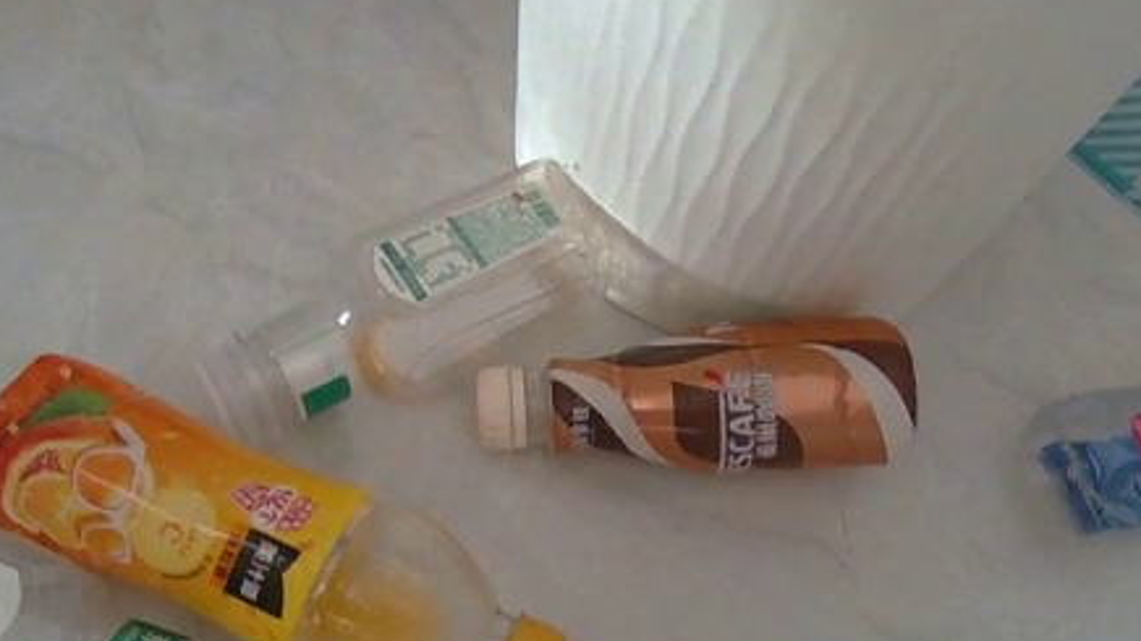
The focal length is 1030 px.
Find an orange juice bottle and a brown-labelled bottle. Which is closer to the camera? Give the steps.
Orange juice bottle: at (87, 467), depth ~ 32.3 cm
Brown-labelled bottle: at (768, 393), depth ~ 37.8 cm
Comparison: 32.3 < 37.8
Answer: orange juice bottle
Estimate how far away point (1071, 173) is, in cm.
53.5
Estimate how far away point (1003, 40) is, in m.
0.285
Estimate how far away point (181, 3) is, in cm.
51.2
